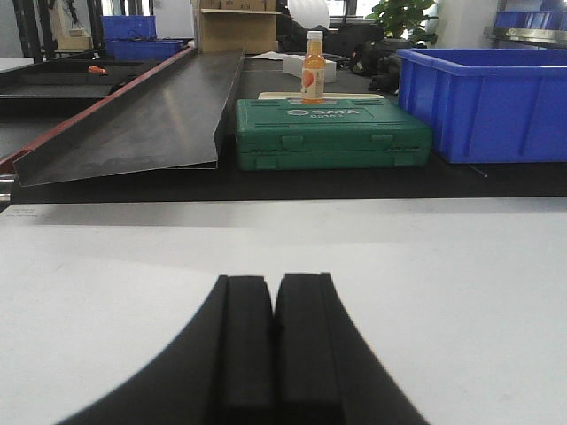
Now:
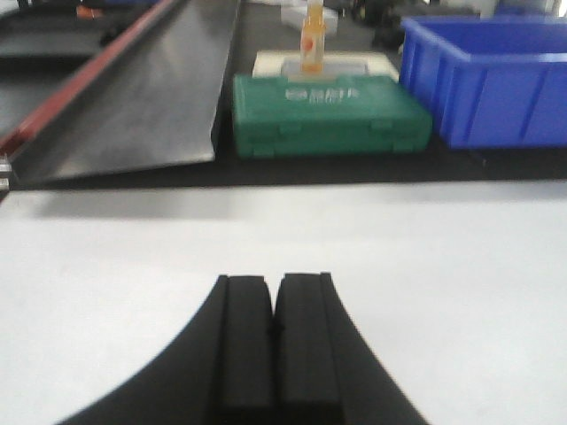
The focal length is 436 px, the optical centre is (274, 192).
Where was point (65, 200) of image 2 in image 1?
[66, 210]
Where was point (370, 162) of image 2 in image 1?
[372, 175]
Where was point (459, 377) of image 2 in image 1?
[475, 360]
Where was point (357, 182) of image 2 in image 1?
[360, 194]
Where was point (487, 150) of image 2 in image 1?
[488, 164]
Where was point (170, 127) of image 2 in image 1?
[174, 144]
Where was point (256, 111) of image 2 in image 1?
[258, 125]
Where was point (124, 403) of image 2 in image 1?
on the gripper
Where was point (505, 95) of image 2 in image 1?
[502, 107]
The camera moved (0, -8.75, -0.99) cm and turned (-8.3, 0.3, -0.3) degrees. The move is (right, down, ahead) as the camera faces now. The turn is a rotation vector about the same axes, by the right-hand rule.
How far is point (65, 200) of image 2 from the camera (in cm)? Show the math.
Match in image 1: (66, 210)
Lens distortion: small
Without the rotation = (66, 210) rotated by (8.3, -0.3, 0.3) degrees = (62, 146)
Shift in y = 146 − 200 = -54 px
Pixels from centre = 146 − 192 = -46 px
Depth = (focal length × move down − pixels from centre × move ahead) ÷ shift = (436 × (-8.75) − (-46) × (-0.99)) ÷ (-54) = (-3815 − 45.54) ÷ (-54) = -3860.54 ÷ (-54) = 71.5 cm
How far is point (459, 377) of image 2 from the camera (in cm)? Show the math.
Match in image 1: (475, 360)
Lens distortion: small
Without the rotation = (475, 360) rotated by (8.3, -0.3, 0.3) degrees = (463, 292)
Shift in y = 292 − 377 = -85 px
Pixels from centre = 292 − 192 = 100 px
Depth = (focal length × move down − pixels from centre × move ahead) ÷ shift = (436 × (-8.75) − 100 × (-0.99)) ÷ (-85) = (-3815 − (-99)) ÷ (-85) = -3716 ÷ (-85) = 43.7 cm
